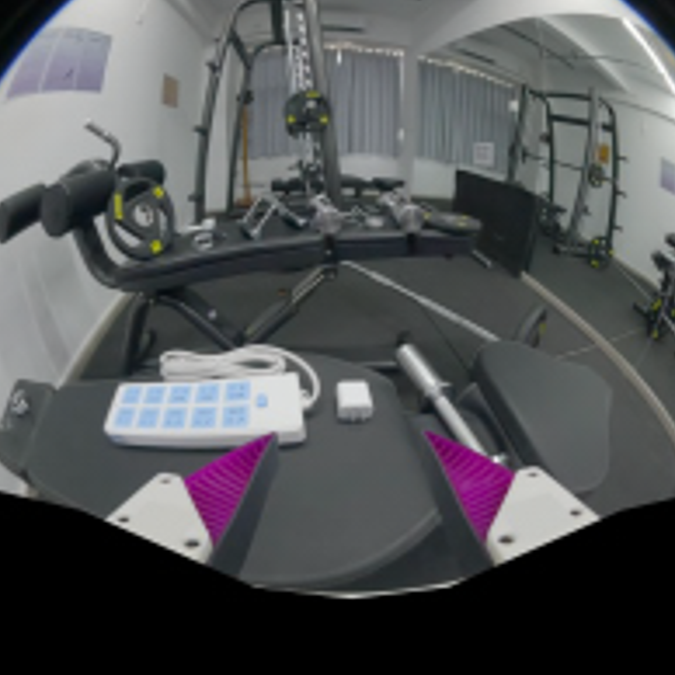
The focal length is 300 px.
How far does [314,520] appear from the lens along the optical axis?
0.942 feet

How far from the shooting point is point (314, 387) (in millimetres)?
407

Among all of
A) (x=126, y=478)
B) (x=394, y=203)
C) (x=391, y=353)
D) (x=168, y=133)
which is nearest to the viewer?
(x=126, y=478)

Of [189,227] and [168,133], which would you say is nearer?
[189,227]

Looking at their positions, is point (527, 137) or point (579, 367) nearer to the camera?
point (579, 367)

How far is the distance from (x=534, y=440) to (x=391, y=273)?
72.22 inches

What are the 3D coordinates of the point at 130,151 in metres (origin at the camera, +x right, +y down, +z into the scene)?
(-1.502, -1.282, 1.441)

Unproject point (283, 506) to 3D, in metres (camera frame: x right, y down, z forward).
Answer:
(-0.062, 0.189, 0.299)

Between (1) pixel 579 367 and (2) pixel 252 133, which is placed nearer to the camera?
(1) pixel 579 367

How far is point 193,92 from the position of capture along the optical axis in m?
2.25

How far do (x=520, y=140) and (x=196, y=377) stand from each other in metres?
4.90

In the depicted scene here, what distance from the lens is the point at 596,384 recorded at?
0.43m

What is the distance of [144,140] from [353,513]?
2629 mm

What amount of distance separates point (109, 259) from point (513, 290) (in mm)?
2347

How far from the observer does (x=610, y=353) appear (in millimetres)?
1263

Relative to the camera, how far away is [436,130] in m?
3.80

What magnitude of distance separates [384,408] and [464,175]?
290.2 cm

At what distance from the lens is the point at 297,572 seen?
0.762ft

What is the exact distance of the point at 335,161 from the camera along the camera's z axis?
1860 mm

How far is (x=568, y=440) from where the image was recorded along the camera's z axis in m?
0.34

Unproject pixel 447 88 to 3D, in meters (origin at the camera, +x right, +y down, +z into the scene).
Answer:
(1.691, -3.918, 3.336)

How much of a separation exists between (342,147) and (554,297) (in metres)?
3.58

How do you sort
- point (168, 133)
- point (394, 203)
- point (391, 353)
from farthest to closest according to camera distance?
point (168, 133)
point (391, 353)
point (394, 203)
